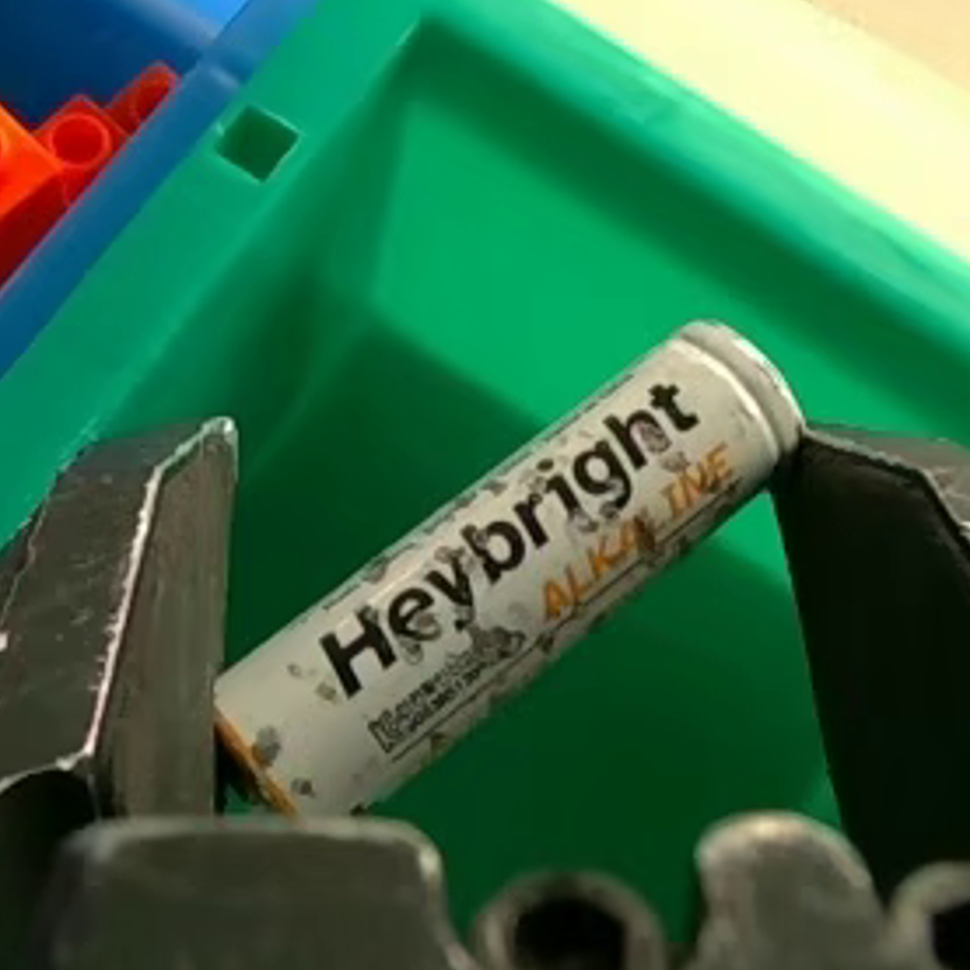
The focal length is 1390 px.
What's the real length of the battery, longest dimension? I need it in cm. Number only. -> 5.1
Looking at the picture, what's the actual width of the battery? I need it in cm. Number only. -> 1.4
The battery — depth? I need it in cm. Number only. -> 10.2
